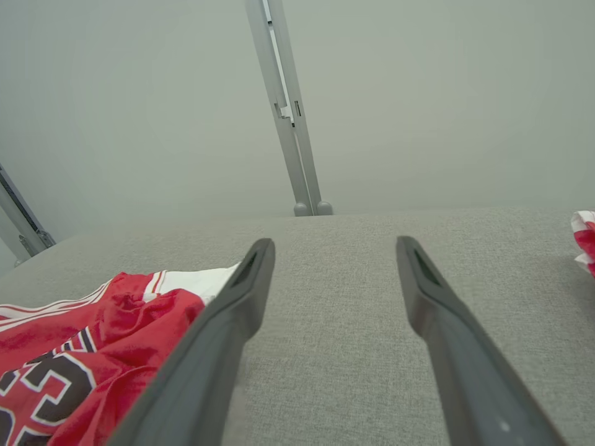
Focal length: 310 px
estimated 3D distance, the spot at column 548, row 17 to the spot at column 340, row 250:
60.3 centimeters
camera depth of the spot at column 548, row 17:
50.9 centimeters
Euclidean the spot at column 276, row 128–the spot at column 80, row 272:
50.7 centimeters
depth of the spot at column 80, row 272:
48.5 centimeters
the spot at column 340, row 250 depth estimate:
37.9 centimeters
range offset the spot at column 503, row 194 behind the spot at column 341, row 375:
45.7 centimeters
